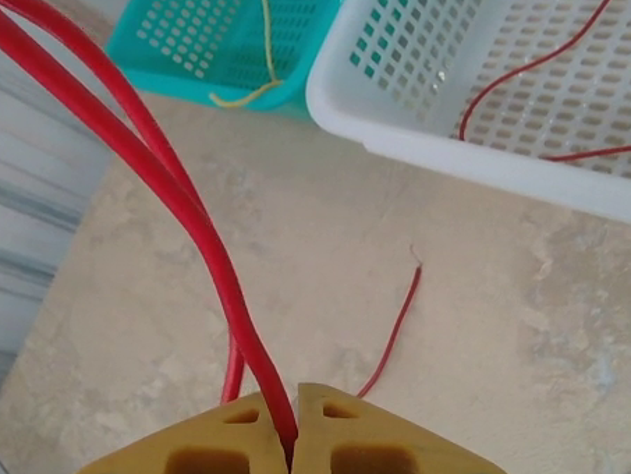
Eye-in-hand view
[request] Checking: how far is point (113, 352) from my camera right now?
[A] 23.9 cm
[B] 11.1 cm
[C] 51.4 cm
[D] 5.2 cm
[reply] [C] 51.4 cm
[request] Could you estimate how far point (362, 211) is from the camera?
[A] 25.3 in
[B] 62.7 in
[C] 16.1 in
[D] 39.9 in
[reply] [C] 16.1 in
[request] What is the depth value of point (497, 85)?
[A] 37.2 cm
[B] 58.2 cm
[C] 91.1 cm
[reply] [A] 37.2 cm
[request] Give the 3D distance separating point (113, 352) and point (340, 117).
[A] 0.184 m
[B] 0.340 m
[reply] [B] 0.340 m
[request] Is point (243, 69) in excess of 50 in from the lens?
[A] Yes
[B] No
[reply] [B] No
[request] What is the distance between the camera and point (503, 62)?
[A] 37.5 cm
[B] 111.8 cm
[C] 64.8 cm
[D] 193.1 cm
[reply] [A] 37.5 cm
